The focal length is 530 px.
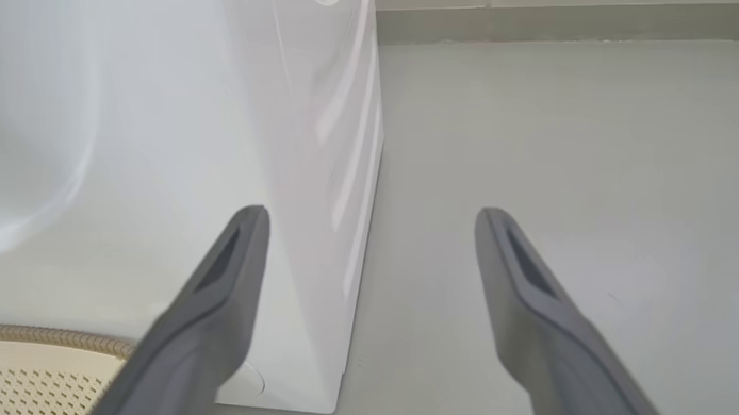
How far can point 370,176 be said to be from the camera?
2.212 ft

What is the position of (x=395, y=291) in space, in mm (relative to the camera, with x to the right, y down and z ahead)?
(29, 97, 618)

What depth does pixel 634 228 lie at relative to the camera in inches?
26.12

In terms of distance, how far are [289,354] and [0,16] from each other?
0.297m

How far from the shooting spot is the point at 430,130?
85.3 centimetres

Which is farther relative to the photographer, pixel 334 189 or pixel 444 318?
pixel 444 318

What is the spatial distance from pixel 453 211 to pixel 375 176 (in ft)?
0.378

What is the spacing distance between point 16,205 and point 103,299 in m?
0.092

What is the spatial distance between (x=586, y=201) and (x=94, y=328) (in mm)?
594

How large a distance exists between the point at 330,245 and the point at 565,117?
0.568 m

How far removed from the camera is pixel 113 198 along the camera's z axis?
316 mm

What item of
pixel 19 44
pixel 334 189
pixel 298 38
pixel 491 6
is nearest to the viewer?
pixel 19 44

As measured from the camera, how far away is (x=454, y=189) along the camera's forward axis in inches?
29.16

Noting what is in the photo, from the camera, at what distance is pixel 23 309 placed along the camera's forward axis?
42.2 centimetres

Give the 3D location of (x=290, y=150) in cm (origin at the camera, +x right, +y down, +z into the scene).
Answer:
(-5.0, -3.6, 32.3)

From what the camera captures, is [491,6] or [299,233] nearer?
[299,233]

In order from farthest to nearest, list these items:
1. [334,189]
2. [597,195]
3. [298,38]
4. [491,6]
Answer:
[491,6] > [597,195] > [334,189] > [298,38]

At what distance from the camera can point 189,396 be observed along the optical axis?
0.232 feet

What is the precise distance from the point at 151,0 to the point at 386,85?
2.514 ft

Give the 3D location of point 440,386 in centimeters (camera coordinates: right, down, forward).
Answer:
(6.9, 17.6, 52.7)

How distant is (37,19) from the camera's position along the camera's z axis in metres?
0.260

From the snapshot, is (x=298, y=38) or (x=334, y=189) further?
(x=334, y=189)

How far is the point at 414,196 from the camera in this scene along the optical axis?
2.412 feet
